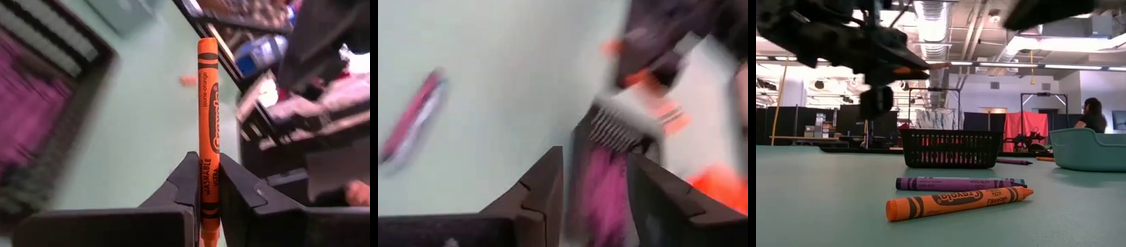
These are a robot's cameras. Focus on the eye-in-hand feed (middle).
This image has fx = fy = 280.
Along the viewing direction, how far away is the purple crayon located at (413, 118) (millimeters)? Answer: approximately 220 mm
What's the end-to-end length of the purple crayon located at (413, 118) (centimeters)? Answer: approximately 9.8 cm
